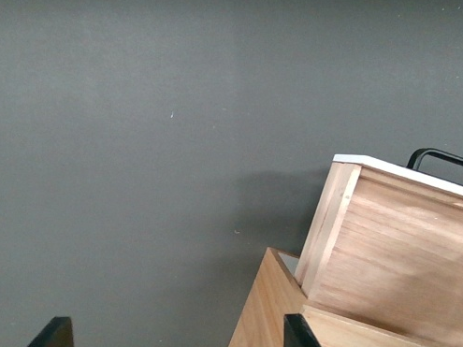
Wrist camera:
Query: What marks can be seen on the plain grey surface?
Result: A few tiny white specks
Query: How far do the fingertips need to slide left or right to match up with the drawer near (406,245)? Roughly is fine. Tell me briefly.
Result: About 26 centimeters to the right, I think.
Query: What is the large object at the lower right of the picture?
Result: It is a wooden drawer with a white front edge and a black handle.
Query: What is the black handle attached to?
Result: The white front panel
